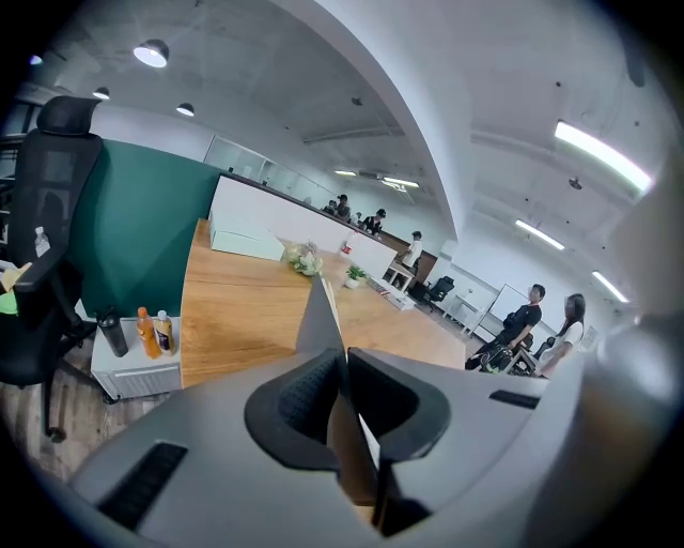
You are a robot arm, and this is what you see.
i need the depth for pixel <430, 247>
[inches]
179.1
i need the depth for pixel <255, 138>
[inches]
139.6
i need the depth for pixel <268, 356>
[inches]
8.8
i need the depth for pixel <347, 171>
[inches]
208.8
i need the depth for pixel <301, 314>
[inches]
14.4
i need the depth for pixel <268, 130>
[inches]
141.9
